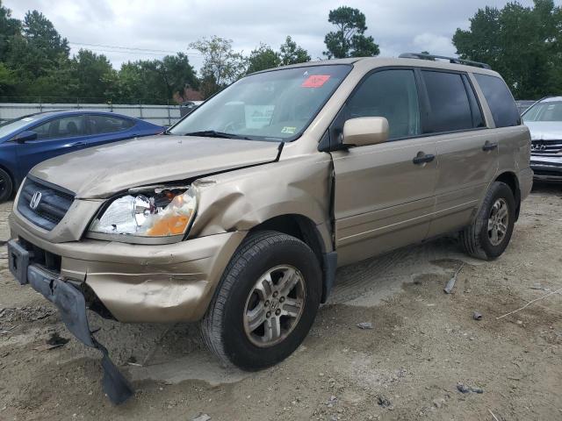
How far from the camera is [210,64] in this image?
38781mm

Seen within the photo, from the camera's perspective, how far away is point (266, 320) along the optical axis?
8.86ft

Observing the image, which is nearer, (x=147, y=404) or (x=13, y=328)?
(x=147, y=404)

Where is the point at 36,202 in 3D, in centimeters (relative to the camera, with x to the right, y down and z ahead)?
(-138, -5, 270)

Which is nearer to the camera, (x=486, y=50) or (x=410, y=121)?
(x=410, y=121)

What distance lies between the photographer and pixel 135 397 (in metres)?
2.53

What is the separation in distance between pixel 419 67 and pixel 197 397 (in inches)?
116

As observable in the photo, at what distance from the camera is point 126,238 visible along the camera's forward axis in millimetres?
2297

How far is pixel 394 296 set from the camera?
3820 mm

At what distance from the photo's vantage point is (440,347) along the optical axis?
303 cm

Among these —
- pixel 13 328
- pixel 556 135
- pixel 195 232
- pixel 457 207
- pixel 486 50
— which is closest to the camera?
pixel 195 232

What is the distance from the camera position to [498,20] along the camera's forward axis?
57562mm

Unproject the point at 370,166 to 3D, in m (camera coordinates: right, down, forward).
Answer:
(0.59, -0.29, 3.15)

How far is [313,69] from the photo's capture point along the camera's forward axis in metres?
3.51

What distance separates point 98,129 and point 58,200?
19.9 feet

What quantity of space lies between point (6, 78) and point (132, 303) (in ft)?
142

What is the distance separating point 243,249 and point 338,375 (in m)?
0.92

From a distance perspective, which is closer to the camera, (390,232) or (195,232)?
(195,232)

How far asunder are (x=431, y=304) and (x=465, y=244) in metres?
1.17

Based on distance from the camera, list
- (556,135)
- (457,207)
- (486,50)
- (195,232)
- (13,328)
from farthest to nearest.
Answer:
1. (486,50)
2. (556,135)
3. (457,207)
4. (13,328)
5. (195,232)

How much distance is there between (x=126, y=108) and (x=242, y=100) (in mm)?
25153

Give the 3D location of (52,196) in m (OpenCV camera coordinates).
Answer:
(-1.25, -0.07, 2.61)

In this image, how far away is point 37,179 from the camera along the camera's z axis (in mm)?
2855
